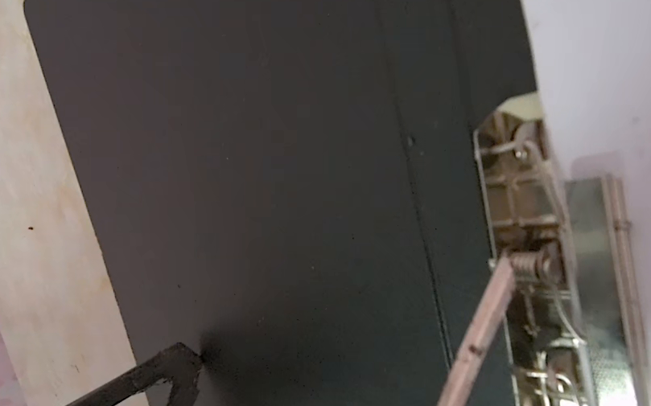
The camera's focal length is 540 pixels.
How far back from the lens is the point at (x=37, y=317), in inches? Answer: 18.4 in
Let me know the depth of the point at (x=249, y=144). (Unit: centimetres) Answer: 19.0 cm
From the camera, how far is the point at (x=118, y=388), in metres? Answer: 0.253 m
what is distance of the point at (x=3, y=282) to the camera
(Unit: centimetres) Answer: 52.4 cm
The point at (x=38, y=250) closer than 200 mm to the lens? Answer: no
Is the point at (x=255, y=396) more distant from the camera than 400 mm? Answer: no
